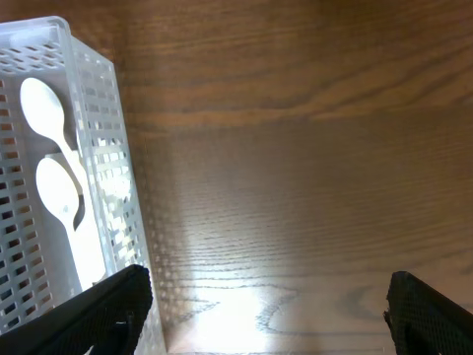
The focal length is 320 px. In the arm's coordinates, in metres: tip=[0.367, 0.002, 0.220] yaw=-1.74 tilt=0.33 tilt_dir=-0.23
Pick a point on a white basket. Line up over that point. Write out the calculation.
White basket: pixel (15, 267)
Where the gripper would land: (263, 188)
Error right in the picture ≈ -0.230 m
Error up in the picture ≈ -0.070 m
Picture right, in the arm's axes = (cos(yaw), sin(yaw)) = (cos(-1.74), sin(-1.74)) = (-0.168, -0.986)
Picture up, in the arm's axes = (-sin(yaw), cos(yaw)) = (0.986, -0.168)
Move = error right · picture right + error up · picture up = -0.230 · (-0.168, -0.986) + (-0.070) · (0.986, -0.168) = (-0.030, 0.239) m
Goal = tip + move = (0.367, 0.002) + (-0.030, 0.239) = (0.337, 0.241) m
Length of the move = √((-0.030)² + 0.239²) = 0.241 m
Lined up to begin with (within 0.02 m)? 0.241 ≥ 0.02, so no
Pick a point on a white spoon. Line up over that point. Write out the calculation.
White spoon: pixel (54, 182)
Where the gripper would land: (263, 188)
Error right in the picture ≈ -0.203 m
Error up in the picture ≈ 0.007 m
Picture right, in the arm's axes = (cos(yaw), sin(yaw)) = (cos(-1.74), sin(-1.74)) = (-0.168, -0.986)
Picture up, in the arm's axes = (-sin(yaw), cos(yaw)) = (0.986, -0.168)
Move = error right · picture right + error up · picture up = -0.203 · (-0.168, -0.986) + 0.007 · (0.986, -0.168) = (0.041, 0.199) m
Goal = tip + move = (0.367, 0.002) + (0.041, 0.199) = (0.408, 0.201) m
Length of the move = √(0.041² + 0.199²) = 0.203 m
Lined up to begin with (within 0.02 m)? 0.203 ≥ 0.02, so no
